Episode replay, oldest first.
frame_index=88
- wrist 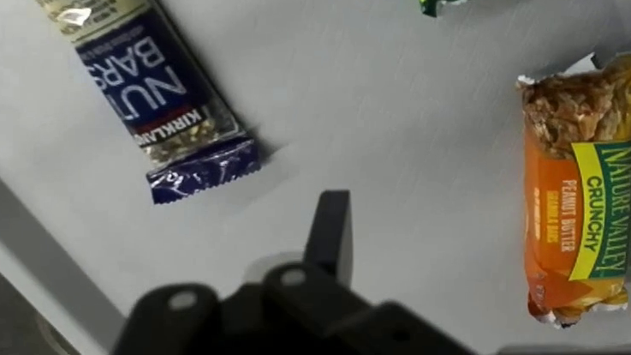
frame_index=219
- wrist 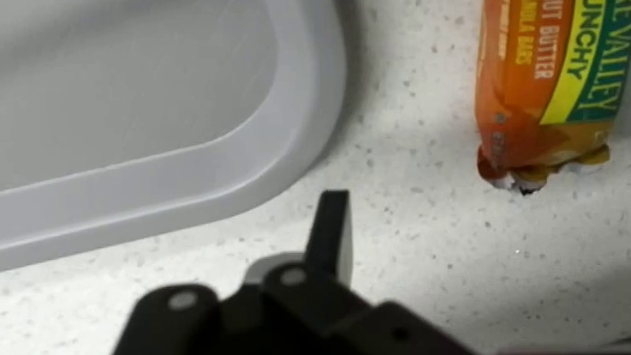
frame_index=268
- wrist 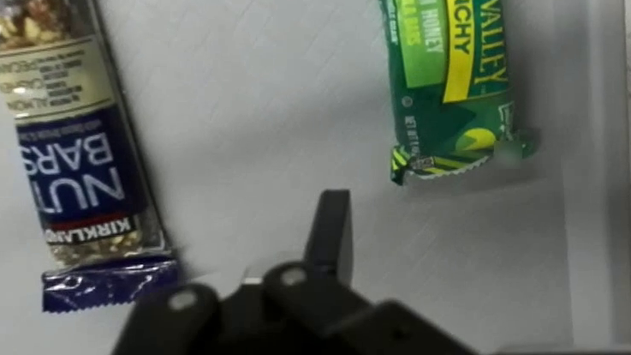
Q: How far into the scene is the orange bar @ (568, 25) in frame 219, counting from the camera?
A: about 0.155 m
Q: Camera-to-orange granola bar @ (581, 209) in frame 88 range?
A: about 0.232 m
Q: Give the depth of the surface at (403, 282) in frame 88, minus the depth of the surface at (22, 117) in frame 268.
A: 0.080 m
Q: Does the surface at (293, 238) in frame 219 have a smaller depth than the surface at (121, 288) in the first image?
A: yes
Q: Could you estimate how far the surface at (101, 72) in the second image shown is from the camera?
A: about 0.192 m
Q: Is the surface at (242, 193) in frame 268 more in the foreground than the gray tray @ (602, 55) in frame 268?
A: no
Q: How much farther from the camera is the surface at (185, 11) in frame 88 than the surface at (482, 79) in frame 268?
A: 0.046 m
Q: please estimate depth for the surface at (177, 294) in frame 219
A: about 0.113 m
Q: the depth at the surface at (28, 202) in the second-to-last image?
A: about 0.218 m
